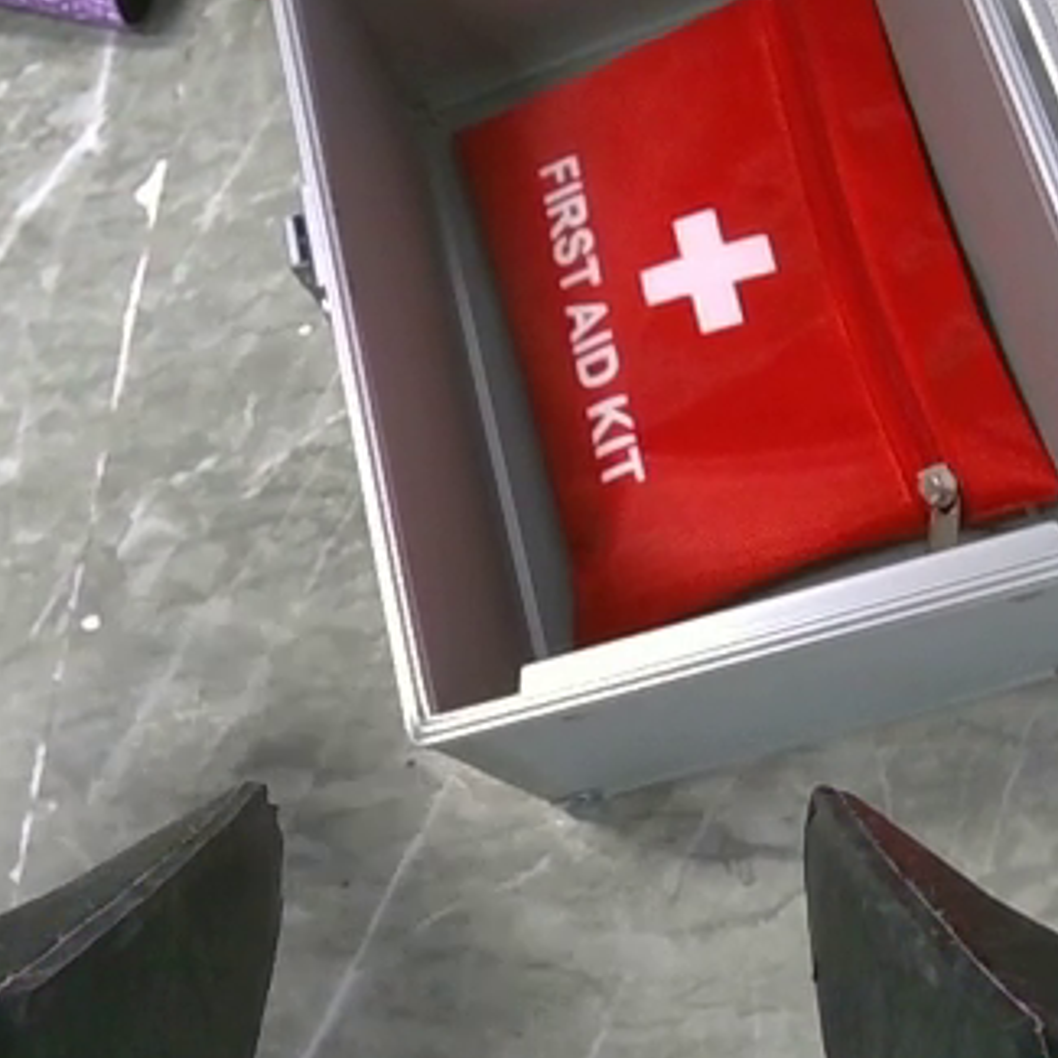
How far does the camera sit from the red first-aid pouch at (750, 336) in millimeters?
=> 349 mm from the camera.
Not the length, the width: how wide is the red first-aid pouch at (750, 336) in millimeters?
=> About 124 mm, judging by the image.
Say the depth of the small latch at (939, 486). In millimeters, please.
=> Depth: 321 mm.
